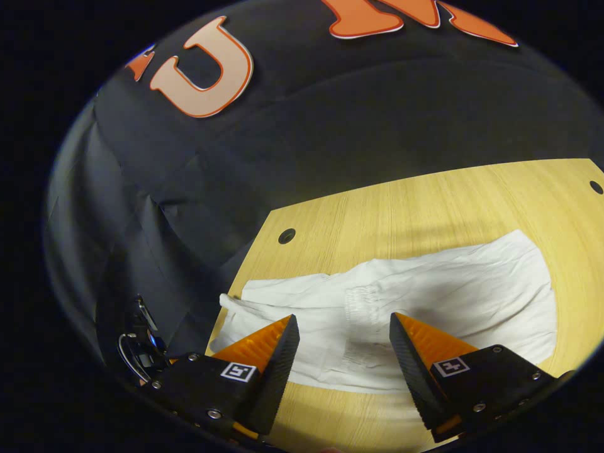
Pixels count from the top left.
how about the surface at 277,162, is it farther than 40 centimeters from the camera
yes
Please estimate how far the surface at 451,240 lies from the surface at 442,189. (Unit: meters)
~0.15 meters
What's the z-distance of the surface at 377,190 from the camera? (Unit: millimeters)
~462 millimeters
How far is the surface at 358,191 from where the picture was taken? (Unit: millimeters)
~502 millimeters
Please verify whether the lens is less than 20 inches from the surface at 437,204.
yes
